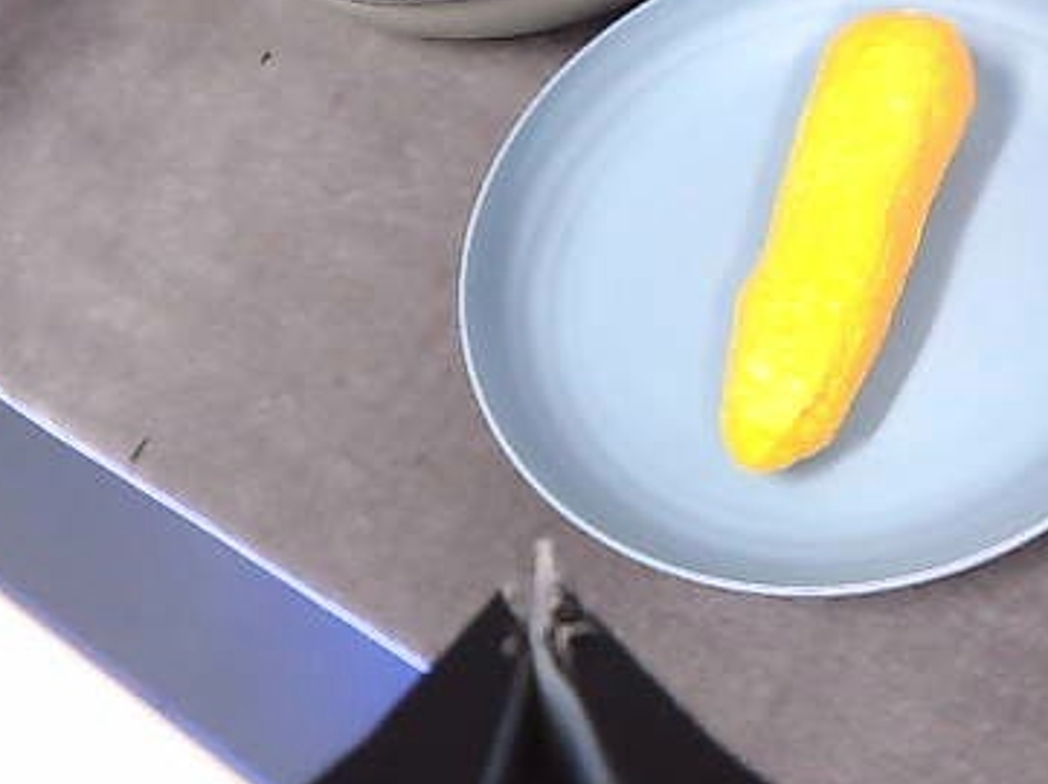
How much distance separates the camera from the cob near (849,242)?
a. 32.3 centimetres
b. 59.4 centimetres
a
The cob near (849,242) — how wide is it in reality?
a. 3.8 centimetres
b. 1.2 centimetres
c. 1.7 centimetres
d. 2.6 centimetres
a
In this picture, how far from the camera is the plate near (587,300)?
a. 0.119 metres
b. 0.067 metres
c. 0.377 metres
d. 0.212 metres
c
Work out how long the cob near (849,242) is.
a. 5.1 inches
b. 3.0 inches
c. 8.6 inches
a
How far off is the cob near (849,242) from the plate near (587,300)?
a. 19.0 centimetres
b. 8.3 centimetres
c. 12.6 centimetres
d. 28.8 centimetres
b
